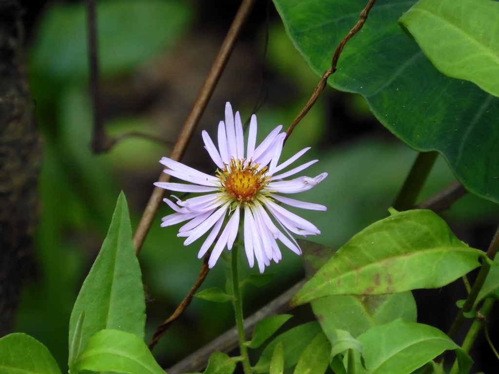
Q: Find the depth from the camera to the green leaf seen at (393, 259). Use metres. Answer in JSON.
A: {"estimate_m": 0.161}
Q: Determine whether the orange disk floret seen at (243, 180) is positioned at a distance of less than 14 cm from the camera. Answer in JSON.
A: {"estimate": false}
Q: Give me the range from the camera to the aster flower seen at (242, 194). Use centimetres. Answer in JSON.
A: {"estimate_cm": 18.1}
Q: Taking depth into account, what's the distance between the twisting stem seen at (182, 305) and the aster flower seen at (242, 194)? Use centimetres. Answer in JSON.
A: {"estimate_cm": 2.9}
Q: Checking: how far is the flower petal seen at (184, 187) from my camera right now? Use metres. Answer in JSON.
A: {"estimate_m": 0.177}
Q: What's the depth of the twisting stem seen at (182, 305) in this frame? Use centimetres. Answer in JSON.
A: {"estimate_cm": 18.5}
